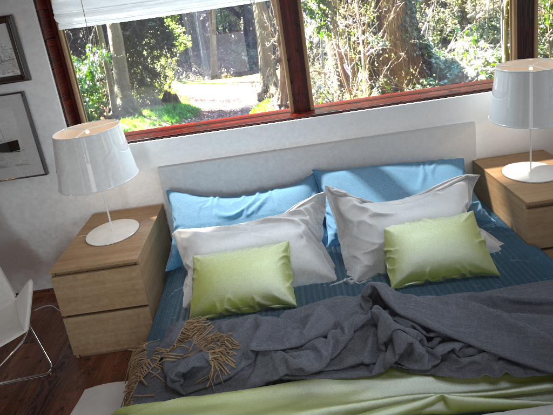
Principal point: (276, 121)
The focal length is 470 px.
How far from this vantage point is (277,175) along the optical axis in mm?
2785

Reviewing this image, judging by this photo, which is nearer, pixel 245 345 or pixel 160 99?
pixel 245 345

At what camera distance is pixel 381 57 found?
280 cm

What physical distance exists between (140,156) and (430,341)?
6.01 feet

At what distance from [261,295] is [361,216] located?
2.01ft

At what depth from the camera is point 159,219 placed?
270cm

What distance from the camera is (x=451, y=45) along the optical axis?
9.17ft

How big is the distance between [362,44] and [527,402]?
1901 mm

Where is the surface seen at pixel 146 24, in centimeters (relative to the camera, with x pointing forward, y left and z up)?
(271, 75, 56)

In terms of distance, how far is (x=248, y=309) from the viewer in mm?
2041

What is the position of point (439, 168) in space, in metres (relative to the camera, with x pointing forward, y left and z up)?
(2.65, -0.91, -0.26)

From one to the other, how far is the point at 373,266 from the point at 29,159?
200 centimetres

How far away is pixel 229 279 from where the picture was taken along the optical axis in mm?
2069

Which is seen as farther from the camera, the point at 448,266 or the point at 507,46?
the point at 507,46

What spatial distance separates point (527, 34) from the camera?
9.14 feet

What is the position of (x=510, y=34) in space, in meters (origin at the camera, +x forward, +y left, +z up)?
(2.79, -1.39, 0.52)

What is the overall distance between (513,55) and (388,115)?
0.84 m

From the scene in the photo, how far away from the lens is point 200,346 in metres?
1.81

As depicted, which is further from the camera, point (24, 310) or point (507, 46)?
point (507, 46)

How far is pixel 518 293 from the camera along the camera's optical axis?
5.90ft

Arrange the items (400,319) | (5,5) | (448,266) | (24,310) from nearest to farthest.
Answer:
(400,319) < (448,266) < (24,310) < (5,5)

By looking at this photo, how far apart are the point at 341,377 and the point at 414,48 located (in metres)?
1.88

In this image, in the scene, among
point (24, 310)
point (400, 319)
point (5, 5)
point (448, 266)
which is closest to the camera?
point (400, 319)
